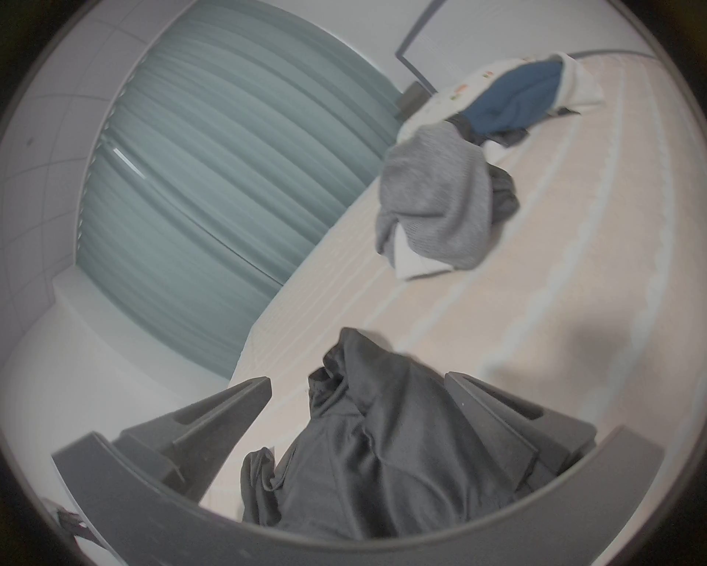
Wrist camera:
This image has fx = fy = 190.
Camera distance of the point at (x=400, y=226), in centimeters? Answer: 24.5 cm
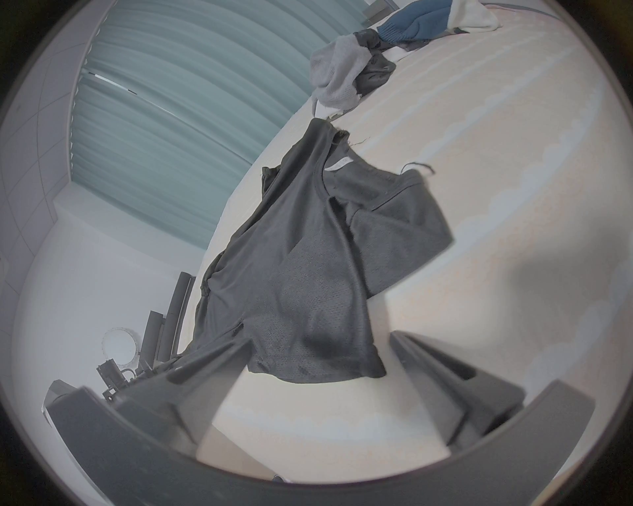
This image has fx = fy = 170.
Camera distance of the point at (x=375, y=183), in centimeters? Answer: 13.3 cm
